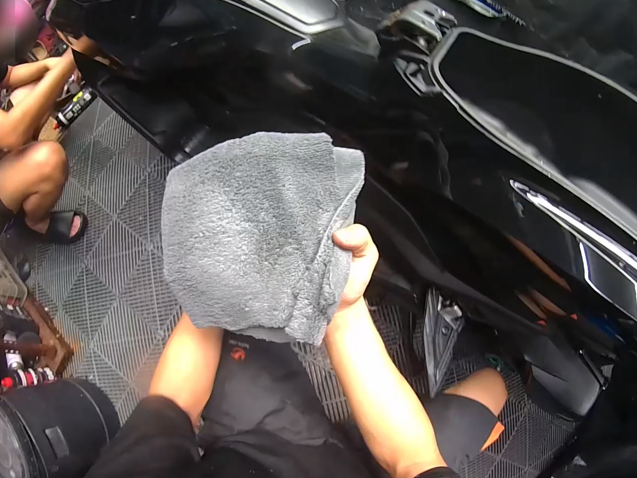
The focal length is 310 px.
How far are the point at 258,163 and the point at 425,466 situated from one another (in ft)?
1.298

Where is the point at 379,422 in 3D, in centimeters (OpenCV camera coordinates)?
(7.7, 21.5, 31.1)

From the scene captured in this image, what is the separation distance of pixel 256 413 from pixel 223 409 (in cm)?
5.7

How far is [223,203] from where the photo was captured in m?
0.270

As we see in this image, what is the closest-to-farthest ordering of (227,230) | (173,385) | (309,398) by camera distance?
(227,230)
(173,385)
(309,398)

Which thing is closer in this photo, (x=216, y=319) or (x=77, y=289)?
(x=216, y=319)

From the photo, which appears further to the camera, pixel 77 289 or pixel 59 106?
pixel 59 106

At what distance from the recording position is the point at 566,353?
36.7cm

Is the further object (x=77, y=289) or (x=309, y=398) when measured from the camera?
(x=77, y=289)

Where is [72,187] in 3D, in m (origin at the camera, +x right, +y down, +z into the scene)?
(-0.959, -0.215, 0.906)

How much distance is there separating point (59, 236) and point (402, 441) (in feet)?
3.899

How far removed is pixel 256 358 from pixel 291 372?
0.236ft

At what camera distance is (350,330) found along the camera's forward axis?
12.67 inches

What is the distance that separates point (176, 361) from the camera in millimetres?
350

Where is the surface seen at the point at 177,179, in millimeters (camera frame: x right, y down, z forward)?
(-144, -62, 288)

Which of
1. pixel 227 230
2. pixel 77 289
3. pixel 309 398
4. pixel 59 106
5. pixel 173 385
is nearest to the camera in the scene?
pixel 227 230

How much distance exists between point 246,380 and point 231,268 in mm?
284

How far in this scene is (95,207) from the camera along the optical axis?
89.4cm

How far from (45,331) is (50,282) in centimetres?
19.7

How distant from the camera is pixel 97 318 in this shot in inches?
30.49

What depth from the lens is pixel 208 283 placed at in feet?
0.923

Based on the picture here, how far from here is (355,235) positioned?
273mm

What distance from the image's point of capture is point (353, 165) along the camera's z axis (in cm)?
29.6
